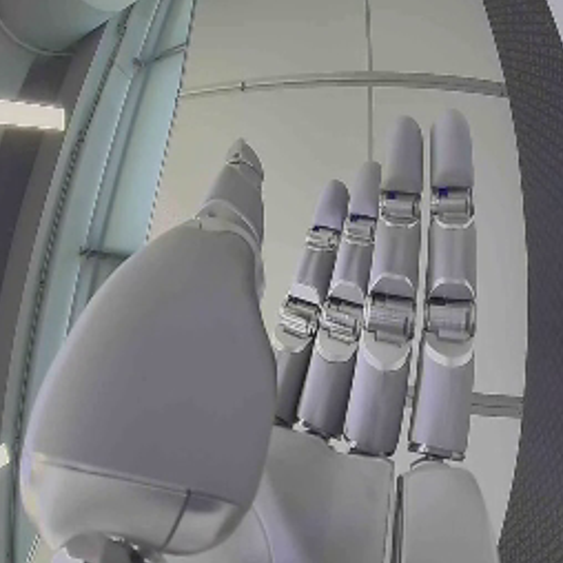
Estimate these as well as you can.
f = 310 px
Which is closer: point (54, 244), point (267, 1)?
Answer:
Point (267, 1)
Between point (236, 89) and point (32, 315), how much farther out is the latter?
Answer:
232 millimetres
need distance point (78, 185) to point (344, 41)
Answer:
1396 millimetres
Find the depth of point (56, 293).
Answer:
1312 millimetres
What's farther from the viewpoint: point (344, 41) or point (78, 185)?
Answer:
Point (78, 185)
